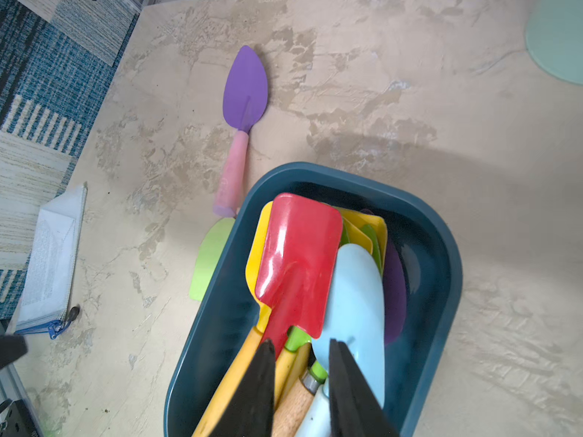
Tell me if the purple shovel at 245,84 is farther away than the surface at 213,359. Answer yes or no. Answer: yes
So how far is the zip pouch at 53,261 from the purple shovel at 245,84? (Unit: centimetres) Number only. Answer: 48.4
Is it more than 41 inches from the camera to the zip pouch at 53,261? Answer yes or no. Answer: no
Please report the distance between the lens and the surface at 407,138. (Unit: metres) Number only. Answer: 0.230
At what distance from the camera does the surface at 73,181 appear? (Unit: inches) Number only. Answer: 20.8
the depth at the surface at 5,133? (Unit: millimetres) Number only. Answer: 494
